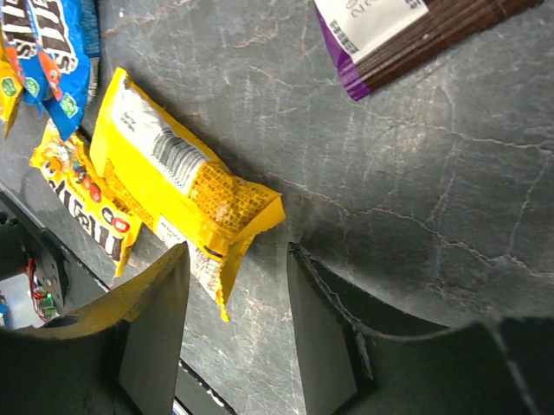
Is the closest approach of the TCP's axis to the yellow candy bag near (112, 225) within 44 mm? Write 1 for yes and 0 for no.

0

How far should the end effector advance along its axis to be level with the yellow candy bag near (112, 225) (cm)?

6.0 cm

